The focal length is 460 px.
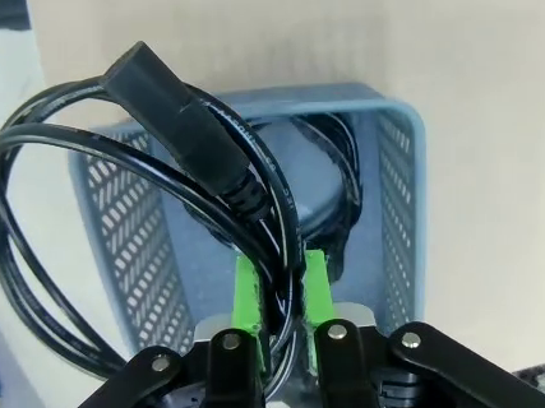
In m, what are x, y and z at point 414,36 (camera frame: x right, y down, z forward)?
(0.117, -0.138, 0.352)

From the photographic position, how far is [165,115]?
11.3cm

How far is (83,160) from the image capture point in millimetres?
291

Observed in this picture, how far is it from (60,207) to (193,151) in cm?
153.8

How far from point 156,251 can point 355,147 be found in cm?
19.9

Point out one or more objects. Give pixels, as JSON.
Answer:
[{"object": "held cable", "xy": [170, 107]}]

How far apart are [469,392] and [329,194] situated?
1.088ft

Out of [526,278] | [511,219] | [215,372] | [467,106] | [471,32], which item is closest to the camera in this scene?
[215,372]

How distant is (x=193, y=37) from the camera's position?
1.201ft

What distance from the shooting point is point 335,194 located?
41.4 centimetres

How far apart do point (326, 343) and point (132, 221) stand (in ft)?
0.944

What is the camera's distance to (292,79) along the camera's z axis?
1.234ft

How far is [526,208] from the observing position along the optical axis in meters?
0.409

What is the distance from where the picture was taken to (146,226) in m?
0.391

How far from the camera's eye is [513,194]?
404 mm

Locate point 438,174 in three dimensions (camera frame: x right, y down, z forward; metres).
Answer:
(0.150, -0.026, 0.401)

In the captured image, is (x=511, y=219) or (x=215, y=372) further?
(x=511, y=219)

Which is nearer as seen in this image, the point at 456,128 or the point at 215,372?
the point at 215,372
